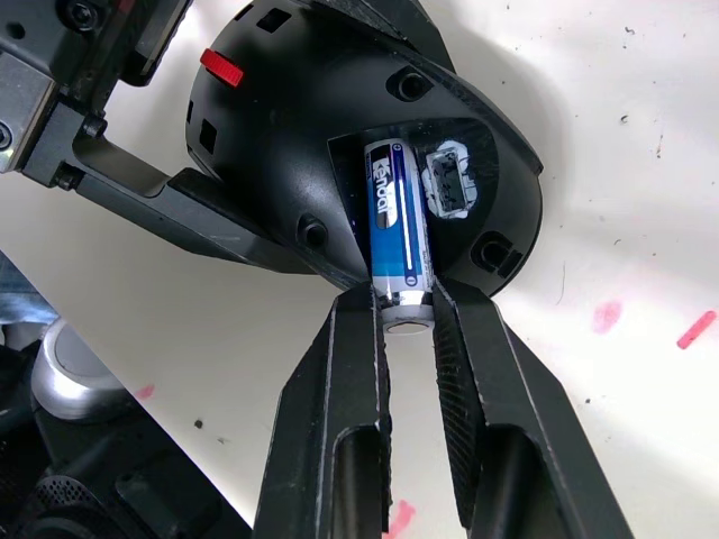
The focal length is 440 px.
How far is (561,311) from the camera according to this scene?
0.408 feet

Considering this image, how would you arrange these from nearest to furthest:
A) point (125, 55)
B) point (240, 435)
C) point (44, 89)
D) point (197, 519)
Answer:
point (44, 89) < point (125, 55) < point (240, 435) < point (197, 519)

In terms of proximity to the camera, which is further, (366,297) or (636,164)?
(636,164)

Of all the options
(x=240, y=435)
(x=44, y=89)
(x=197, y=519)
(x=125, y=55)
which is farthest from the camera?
(x=197, y=519)

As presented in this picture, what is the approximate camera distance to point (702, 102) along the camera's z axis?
114mm

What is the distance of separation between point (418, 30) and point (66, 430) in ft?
1.167

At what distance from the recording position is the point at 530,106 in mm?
125

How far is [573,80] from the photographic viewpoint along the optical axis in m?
0.122

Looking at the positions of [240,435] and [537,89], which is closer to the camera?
[537,89]

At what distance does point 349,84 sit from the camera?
0.349ft

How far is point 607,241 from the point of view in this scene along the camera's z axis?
12.1 centimetres

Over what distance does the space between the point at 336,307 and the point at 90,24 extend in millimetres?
81

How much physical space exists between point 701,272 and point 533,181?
0.053 meters

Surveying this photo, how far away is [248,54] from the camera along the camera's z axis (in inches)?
4.63

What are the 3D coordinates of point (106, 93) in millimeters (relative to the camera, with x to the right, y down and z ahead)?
(-65, -44, 112)

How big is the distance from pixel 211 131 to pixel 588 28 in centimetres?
10.9

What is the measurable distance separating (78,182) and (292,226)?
0.172 ft

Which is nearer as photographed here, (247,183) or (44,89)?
(44,89)

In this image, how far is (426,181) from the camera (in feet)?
0.350

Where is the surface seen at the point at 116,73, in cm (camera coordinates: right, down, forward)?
(-6.2, -4.9, 11.2)

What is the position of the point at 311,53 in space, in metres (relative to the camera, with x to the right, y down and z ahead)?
(-0.012, -0.053, 0.110)

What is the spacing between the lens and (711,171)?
0.373 feet

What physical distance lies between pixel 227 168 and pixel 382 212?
4.7cm
